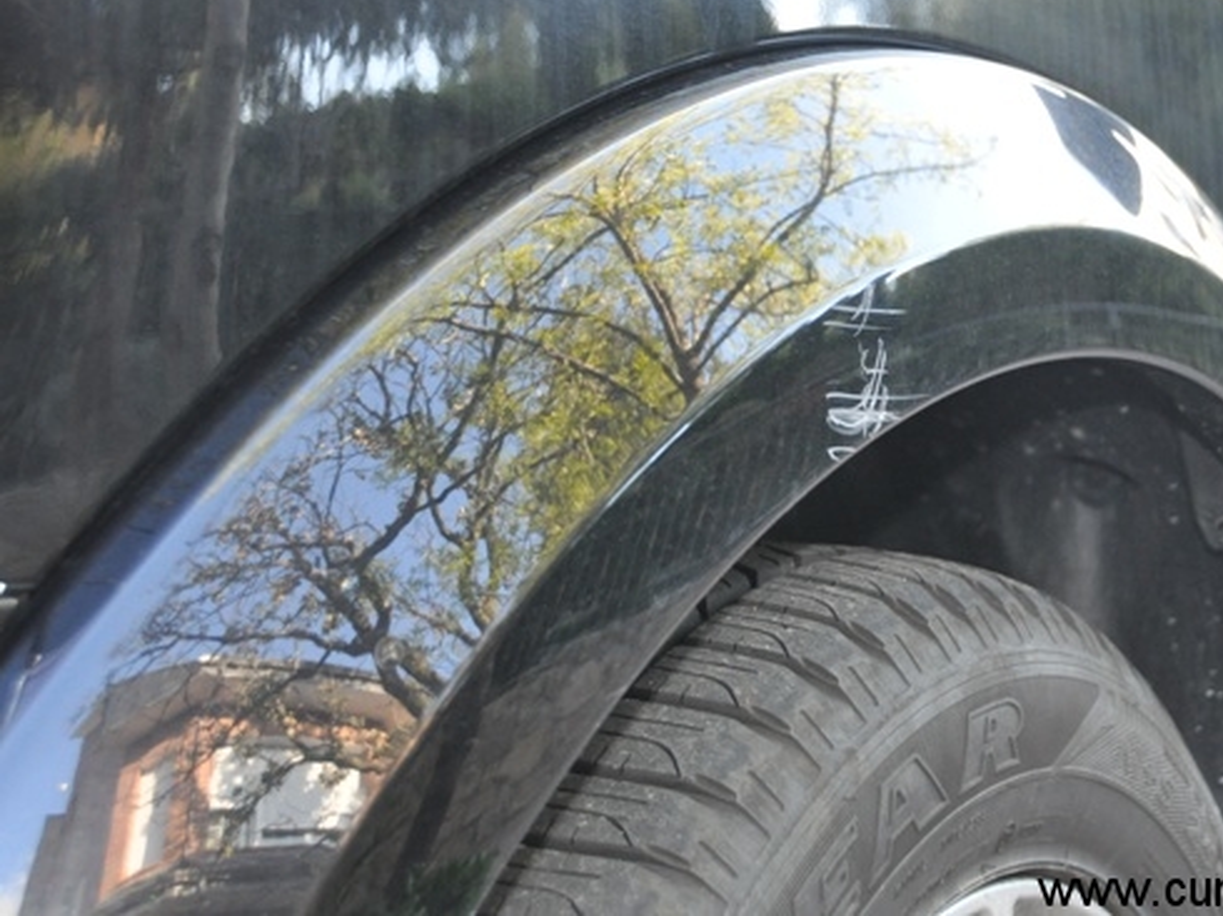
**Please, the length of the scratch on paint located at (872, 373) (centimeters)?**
It measures roughly 10.5 cm.

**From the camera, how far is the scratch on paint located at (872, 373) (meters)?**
The depth is 1.578 m.

